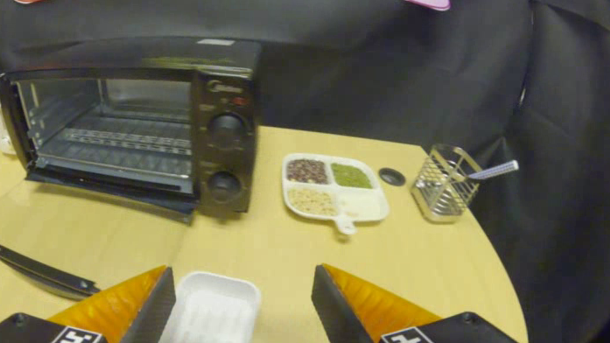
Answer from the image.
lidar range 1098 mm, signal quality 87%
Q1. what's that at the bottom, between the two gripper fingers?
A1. It's a white, shallow tray that looks empty.

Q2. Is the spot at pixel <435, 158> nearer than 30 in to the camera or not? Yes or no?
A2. yes

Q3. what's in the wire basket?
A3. a utensil with a pale handle

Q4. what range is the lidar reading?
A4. The lidar range reads 1098 mm.

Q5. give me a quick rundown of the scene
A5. A black toaster oven is on the left of a light wood-coloured table, with a divided white dish of red, green and pale contents to its right. Dark sheeting hangs behind everything. Two orange and black gripper fingers poke in from the bottom.

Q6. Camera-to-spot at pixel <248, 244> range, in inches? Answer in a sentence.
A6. The camera sees the spot at pixel <248, 244> at a depth of 12.5 in.

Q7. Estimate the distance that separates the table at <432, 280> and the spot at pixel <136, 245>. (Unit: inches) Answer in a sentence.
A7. The direct distance between the table at <432, 280> and the spot at pixel <136, 245> works out to 14.3 in.

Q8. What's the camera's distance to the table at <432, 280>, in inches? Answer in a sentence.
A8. Seen from the camera, the table at <432, 280> lies at a depth of 12.0 in.

